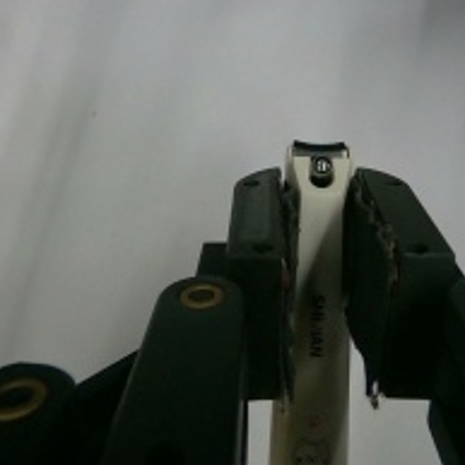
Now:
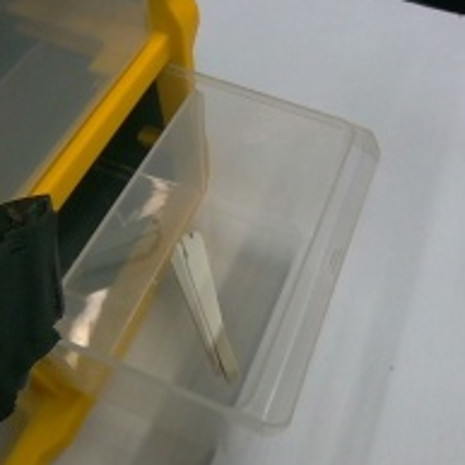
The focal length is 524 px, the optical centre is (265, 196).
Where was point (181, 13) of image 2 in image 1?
out of view
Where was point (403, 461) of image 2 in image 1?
[99, 212]
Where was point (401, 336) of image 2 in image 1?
[107, 79]
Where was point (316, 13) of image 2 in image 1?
out of view
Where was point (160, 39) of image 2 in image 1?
out of view
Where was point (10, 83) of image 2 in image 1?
out of view
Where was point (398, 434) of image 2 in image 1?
[95, 185]
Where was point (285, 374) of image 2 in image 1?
out of view
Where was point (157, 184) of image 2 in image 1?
out of view
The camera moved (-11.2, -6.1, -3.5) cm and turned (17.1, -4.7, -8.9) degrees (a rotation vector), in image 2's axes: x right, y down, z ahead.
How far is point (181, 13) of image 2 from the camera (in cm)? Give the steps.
In image 1: out of view, so can't triangulate
Depth ≈ 20.0 cm
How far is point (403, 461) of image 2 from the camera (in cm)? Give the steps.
In image 1: (99, 212)
Lens distortion: small
With the camera's turn undone = (99, 212) rotated by (-17.1, 4.7, 8.9) degrees = (126, 348)
Disparity in x = 126 - 403 = -277 px
Pixels from centre = 126 - 265 = -139 px
Depth = (focal length × move right - pixels from centre × move ahead) / disparity = (524 × (-11.2) - (-139) × (-3.5)) / (-277) = (-5868.8 - 486.5) / (-277) = -6355.3 / (-277) = 22.9 cm
